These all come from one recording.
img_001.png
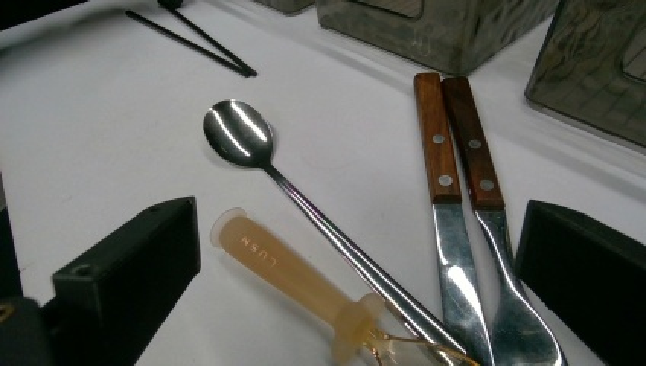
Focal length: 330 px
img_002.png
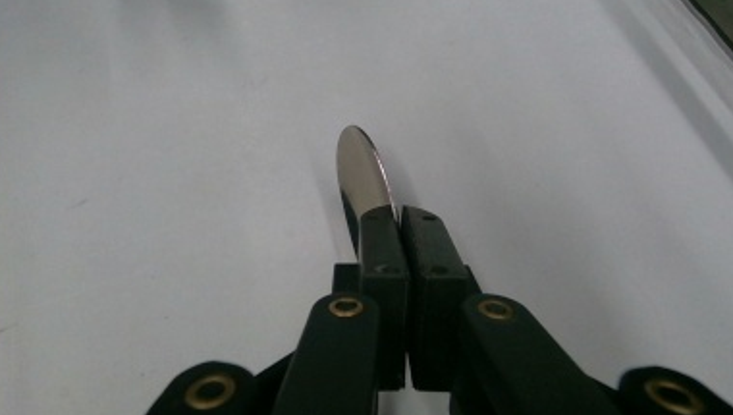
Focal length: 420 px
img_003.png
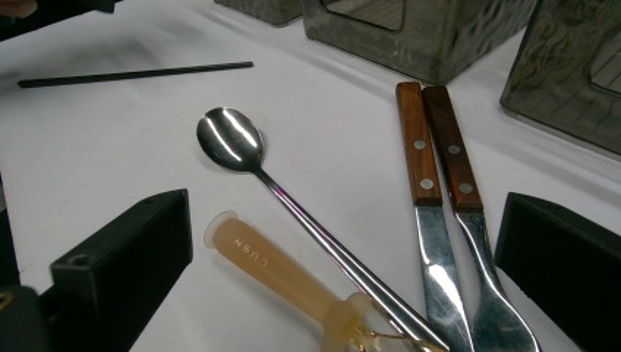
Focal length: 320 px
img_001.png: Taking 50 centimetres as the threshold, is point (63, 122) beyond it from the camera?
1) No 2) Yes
1
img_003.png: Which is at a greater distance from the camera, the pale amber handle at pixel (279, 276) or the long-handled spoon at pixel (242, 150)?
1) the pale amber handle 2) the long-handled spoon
2
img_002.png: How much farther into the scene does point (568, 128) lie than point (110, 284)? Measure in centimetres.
2.1 centimetres
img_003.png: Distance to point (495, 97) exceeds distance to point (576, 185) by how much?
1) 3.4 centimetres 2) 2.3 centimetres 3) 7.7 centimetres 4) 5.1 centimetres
4
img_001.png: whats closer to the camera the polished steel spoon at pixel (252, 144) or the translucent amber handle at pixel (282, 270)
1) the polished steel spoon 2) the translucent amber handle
2
